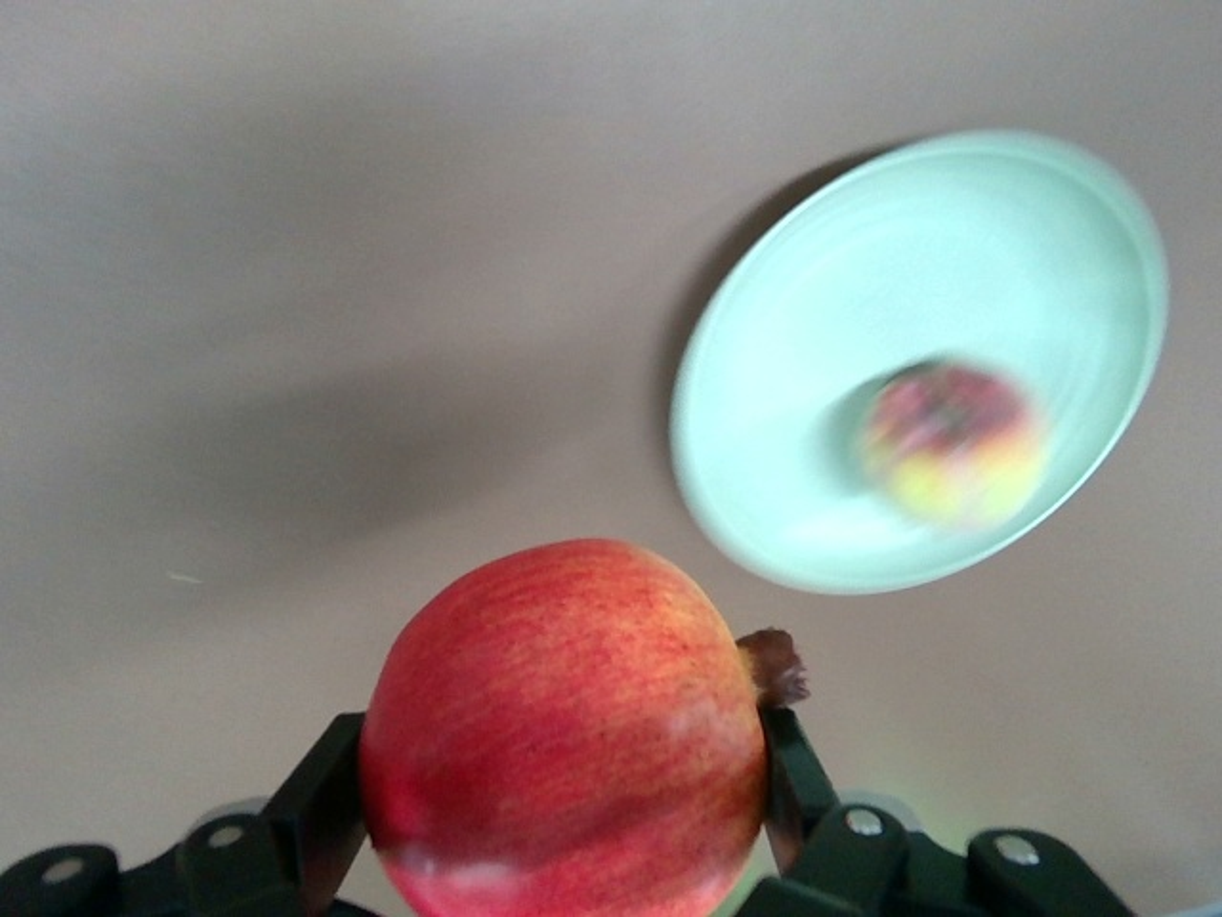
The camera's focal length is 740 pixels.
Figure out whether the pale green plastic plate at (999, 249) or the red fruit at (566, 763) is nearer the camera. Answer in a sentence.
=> Between the red fruit at (566, 763) and the pale green plastic plate at (999, 249), the lens is nearest to the red fruit.
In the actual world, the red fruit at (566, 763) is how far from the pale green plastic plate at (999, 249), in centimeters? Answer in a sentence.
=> The estimated distance from the pale green plastic plate at (999, 249) to the red fruit at (566, 763) is 30.6 cm.
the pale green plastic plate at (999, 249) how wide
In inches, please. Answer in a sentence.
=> The pale green plastic plate at (999, 249) is roughly 9.6 in across.
